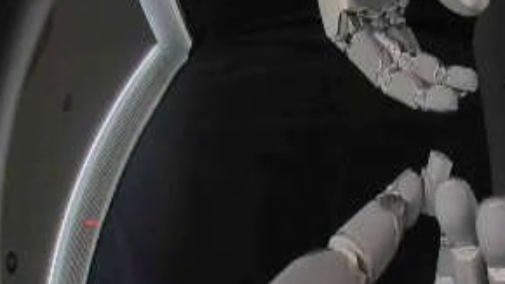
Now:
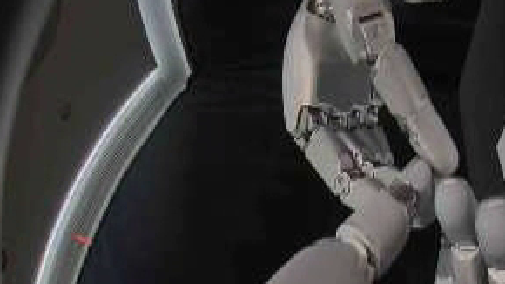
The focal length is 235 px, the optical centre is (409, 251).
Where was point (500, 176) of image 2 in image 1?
out of view
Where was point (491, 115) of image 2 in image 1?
out of view
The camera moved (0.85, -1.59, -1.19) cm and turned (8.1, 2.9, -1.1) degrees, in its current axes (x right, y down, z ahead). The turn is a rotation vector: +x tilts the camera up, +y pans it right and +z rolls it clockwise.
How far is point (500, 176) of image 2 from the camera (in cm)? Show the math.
Match in image 1: out of view, so can't triangulate
Depth ≈ 36.1 cm
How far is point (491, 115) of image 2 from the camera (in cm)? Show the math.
Match in image 1: out of view, so can't triangulate
Depth ≈ 40.7 cm
